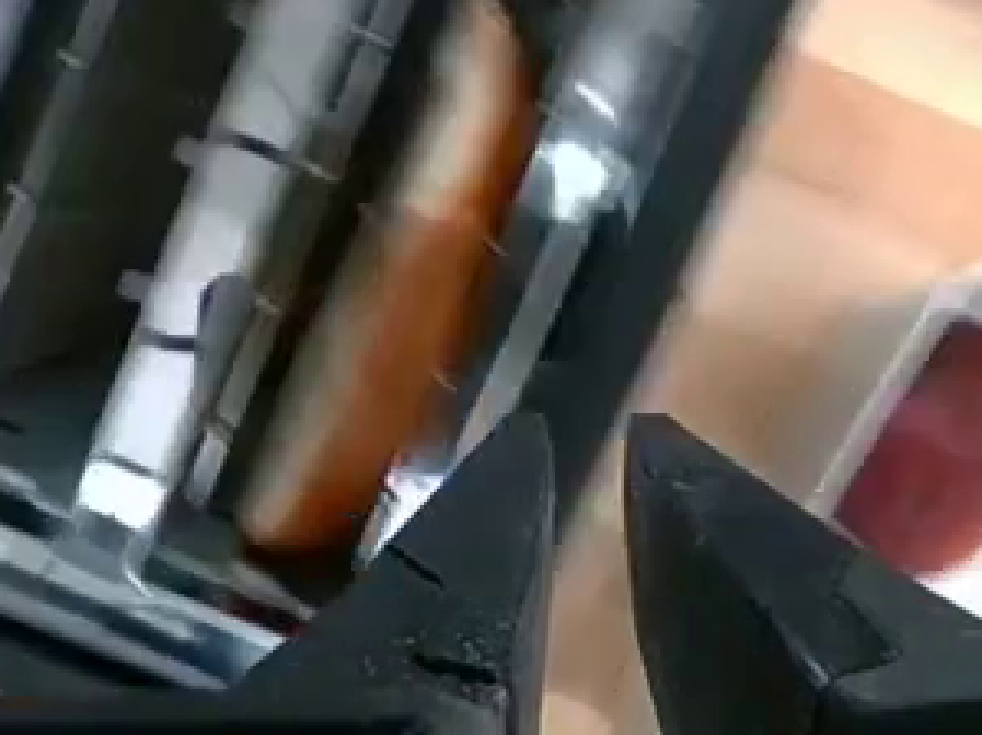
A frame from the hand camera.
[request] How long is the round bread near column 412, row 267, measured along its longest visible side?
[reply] 0.088 metres.
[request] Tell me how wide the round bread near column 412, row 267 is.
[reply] 0.023 metres.
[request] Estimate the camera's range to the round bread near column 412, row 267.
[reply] 0.165 metres.
